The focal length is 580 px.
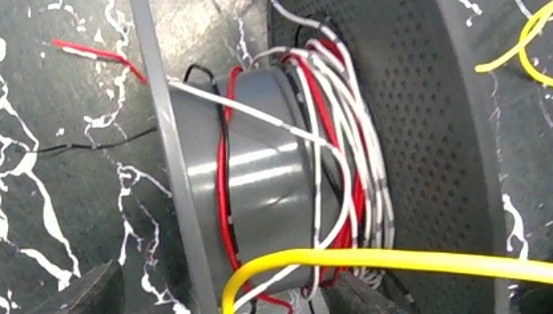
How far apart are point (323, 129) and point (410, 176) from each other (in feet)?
0.101

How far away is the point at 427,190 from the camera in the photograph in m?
0.149

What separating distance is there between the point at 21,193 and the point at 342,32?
0.635 feet

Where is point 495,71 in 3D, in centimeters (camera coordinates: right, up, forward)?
(12.2, 4.7, 33.7)

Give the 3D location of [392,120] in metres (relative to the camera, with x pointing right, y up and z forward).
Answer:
(0.031, 0.010, 0.161)

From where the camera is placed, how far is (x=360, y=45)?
171 mm

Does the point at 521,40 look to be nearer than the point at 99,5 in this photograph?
No

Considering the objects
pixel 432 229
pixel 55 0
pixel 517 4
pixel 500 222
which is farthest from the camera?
pixel 517 4

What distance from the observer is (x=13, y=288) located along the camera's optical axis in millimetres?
289

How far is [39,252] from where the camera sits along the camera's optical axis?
291 millimetres

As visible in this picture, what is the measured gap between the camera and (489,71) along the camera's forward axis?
1.104 ft

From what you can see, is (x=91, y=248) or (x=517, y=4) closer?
(x=91, y=248)

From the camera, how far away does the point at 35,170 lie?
0.289 metres

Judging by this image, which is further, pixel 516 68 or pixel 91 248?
pixel 516 68

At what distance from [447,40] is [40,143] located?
22.6 centimetres

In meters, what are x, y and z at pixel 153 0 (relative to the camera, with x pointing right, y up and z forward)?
(-0.064, 0.080, 0.298)

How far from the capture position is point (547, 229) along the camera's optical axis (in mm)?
348

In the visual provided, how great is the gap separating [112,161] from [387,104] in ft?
0.588

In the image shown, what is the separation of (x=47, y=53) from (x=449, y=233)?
0.227 meters

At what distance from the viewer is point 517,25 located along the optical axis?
33.8 cm

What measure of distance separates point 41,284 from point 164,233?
0.070 metres

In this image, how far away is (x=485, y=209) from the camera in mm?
125

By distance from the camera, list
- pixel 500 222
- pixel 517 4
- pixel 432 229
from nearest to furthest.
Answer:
pixel 500 222
pixel 432 229
pixel 517 4
